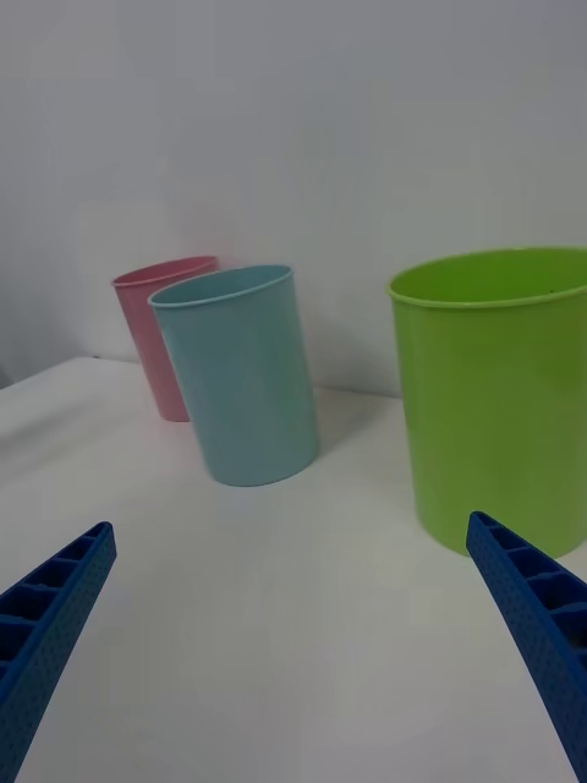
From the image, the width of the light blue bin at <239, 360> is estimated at 13.6 centimetres.
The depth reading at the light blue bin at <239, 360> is 46.9 centimetres.
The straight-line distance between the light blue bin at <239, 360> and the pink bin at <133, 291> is 25.4 centimetres.
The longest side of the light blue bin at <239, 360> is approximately 26.2 centimetres.
